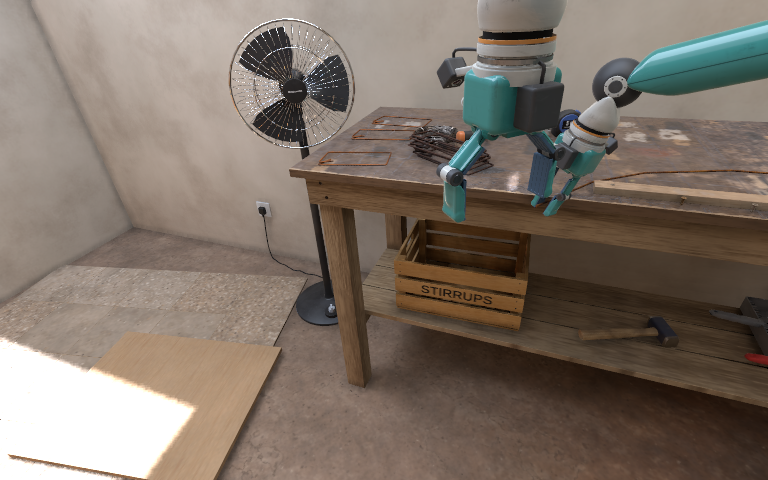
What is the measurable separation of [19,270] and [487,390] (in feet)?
8.009

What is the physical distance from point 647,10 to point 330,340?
5.169 feet

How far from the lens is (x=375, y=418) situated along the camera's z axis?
136.8 cm

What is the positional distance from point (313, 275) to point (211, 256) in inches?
26.60

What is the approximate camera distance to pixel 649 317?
1205 millimetres

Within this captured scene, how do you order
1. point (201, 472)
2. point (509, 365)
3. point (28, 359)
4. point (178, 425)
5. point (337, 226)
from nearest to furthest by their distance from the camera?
point (337, 226), point (201, 472), point (178, 425), point (509, 365), point (28, 359)

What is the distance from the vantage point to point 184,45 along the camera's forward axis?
1763mm

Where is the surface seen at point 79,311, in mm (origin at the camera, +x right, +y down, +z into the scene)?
(-1495, 351, 1928)

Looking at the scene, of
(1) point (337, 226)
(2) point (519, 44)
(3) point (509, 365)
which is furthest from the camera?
(3) point (509, 365)

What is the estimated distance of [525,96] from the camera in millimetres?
316

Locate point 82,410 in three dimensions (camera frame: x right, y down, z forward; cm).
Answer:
(-109.6, 62.0, 142.8)

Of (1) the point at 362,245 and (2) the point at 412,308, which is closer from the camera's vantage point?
(2) the point at 412,308

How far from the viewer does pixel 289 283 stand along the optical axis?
79.62 inches

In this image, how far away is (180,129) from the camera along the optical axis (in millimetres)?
2038

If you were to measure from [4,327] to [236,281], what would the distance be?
3.479 feet

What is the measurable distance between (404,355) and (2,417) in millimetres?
1504

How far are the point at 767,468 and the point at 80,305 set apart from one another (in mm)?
2795

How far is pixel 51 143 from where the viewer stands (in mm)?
2139

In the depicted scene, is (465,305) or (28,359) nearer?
(465,305)

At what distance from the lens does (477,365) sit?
5.032 ft

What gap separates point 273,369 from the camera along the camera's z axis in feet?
5.161

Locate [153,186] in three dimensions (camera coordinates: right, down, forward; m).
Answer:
(-1.385, -0.322, 2.360)

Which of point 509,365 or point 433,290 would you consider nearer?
point 433,290
